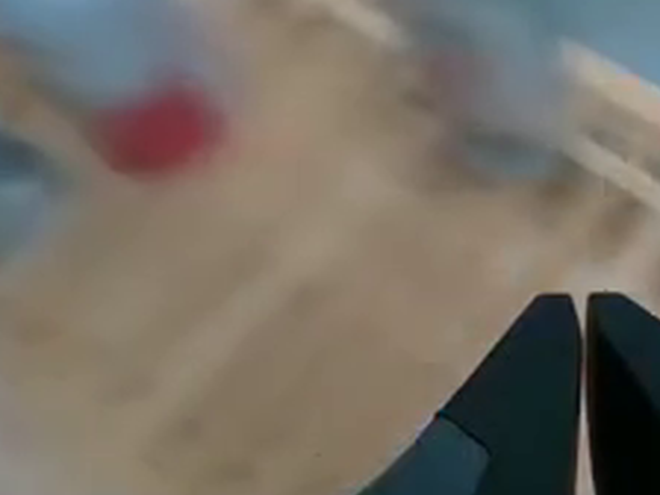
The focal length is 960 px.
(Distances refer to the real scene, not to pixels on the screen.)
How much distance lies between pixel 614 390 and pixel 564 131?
28.0 centimetres

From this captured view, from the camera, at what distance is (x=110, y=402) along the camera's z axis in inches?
14.92

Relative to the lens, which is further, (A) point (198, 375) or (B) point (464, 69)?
(A) point (198, 375)

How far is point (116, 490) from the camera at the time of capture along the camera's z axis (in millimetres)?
363

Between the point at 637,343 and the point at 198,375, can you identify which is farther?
the point at 198,375

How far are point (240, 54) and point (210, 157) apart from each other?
0.06 metres

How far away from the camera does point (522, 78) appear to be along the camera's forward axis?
0.31 meters

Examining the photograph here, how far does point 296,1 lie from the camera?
0.44m

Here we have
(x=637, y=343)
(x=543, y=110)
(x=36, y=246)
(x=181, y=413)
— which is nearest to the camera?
(x=637, y=343)

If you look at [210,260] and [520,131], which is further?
[210,260]

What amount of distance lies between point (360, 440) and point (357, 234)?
81mm

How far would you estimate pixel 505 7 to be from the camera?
281mm

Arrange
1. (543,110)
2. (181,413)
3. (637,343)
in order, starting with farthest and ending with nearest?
1. (181,413)
2. (543,110)
3. (637,343)

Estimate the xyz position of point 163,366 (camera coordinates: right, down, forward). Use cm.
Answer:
(-6.0, 4.4, 37.9)

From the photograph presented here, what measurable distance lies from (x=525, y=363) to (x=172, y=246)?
32.7 cm

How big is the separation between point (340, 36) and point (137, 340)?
6.09 inches

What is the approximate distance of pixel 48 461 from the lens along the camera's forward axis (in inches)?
22.37

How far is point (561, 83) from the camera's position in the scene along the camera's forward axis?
330mm

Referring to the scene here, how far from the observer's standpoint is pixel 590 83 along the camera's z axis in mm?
379

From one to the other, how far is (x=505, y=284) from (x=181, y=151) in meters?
0.14

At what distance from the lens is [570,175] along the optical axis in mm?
366

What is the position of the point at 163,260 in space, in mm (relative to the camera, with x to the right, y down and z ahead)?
(-63, 4, 399)

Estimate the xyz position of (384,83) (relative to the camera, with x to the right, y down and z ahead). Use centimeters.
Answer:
(2.4, -7.0, 40.9)
